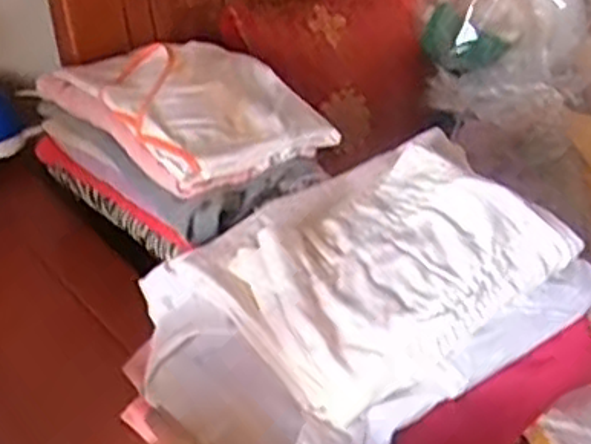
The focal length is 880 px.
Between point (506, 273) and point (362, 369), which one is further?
point (506, 273)

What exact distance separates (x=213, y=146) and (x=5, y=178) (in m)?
0.329

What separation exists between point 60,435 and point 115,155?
0.248 m

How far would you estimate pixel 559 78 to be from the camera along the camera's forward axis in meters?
1.116

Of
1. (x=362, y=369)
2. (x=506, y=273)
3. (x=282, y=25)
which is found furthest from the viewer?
(x=282, y=25)

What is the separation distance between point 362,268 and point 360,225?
0.049 metres

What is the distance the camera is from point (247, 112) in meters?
0.781

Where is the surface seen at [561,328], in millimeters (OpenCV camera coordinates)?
(193, 77, 638)

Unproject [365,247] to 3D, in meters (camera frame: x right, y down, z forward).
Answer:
(0.050, 0.018, 0.626)

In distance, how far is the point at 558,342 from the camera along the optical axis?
2.093 feet

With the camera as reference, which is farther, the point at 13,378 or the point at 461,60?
the point at 461,60

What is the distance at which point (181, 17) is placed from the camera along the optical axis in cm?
102.7

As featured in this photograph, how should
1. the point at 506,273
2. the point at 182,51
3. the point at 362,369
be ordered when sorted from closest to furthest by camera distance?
the point at 362,369 → the point at 506,273 → the point at 182,51

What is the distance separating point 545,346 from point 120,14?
0.601m

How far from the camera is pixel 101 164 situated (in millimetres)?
821

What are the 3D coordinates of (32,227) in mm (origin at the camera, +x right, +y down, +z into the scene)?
(-267, 5, 893)

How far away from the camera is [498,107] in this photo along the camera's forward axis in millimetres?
1079

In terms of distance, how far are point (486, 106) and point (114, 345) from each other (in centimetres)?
56.1

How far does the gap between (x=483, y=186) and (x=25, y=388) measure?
43.8cm

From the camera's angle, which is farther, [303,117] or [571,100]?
[571,100]

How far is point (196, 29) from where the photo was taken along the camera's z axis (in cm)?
102.0

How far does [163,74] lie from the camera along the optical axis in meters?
0.810

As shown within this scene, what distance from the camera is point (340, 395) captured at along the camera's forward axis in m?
0.558
